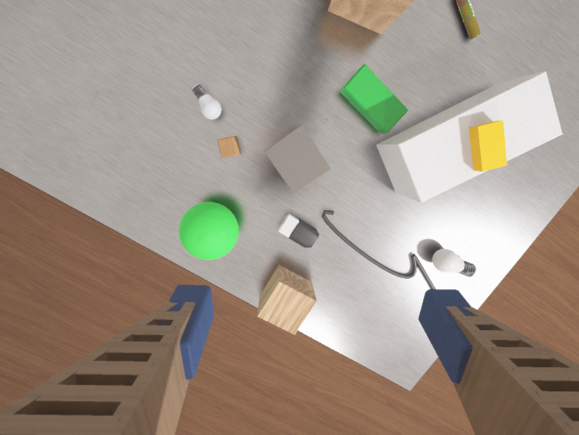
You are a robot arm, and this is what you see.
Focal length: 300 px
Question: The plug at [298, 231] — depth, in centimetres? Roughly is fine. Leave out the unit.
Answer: 34

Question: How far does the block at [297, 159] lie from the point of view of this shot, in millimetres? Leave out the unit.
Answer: 275

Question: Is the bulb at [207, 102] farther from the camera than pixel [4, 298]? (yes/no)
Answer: no

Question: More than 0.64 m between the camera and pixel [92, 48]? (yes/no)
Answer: no

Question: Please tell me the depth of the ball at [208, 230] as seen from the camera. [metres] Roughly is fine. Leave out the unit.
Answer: 0.29

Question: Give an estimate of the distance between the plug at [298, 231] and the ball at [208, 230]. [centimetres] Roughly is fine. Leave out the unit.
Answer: 10

